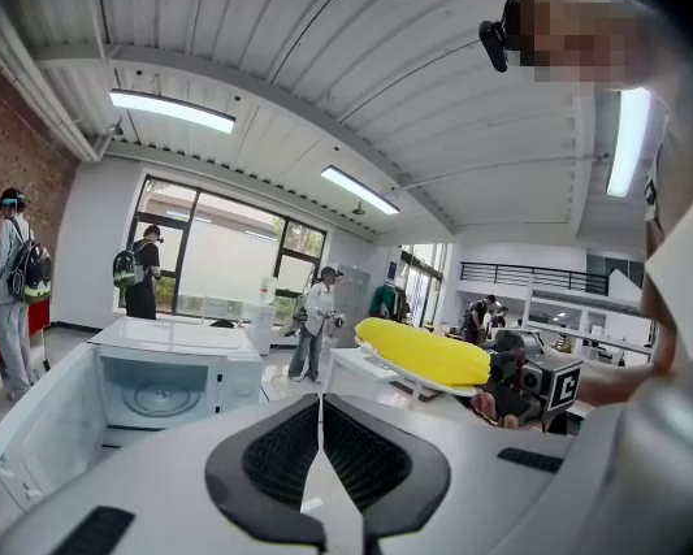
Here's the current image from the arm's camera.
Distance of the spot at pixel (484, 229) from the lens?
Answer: Close to 2.95 metres.
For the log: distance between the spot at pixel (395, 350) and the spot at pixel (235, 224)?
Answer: They're about 3.70 metres apart.
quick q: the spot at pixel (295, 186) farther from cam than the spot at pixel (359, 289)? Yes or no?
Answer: no
